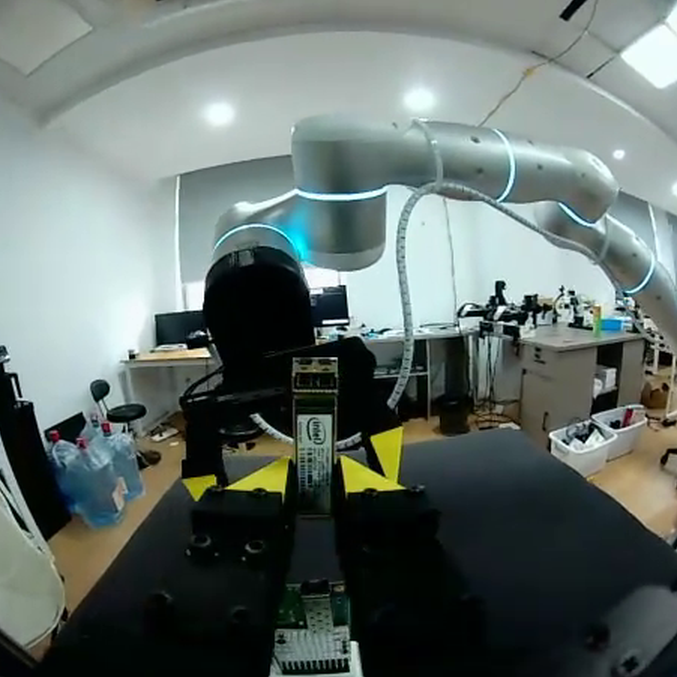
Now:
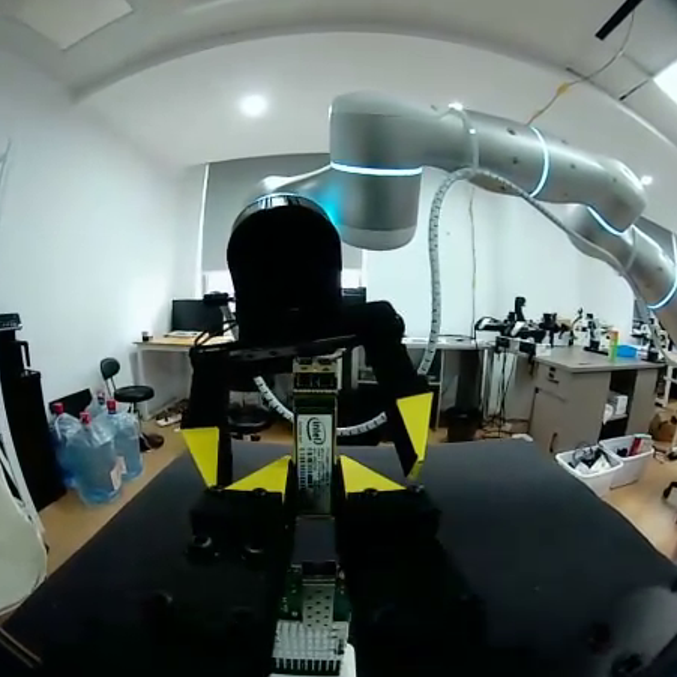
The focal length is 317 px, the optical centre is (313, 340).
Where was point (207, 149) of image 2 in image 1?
[178, 160]
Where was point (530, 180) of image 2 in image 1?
[497, 186]
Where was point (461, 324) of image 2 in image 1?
[443, 312]
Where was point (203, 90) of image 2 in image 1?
[168, 103]
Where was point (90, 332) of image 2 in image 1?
[77, 356]
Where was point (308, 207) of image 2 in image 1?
[273, 263]
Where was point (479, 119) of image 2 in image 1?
[442, 129]
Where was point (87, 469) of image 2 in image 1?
[89, 493]
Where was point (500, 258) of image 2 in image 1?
[477, 243]
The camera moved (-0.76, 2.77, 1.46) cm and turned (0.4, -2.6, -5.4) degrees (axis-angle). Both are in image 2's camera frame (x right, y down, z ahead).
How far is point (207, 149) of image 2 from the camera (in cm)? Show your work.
Same point in image 1: (178, 160)
Lens distortion: too large to triangulate
Depth ≈ 255.6 cm
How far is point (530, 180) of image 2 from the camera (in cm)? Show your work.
Same point in image 1: (497, 186)
Lens distortion: too large to triangulate
Depth ≈ 26.1 cm
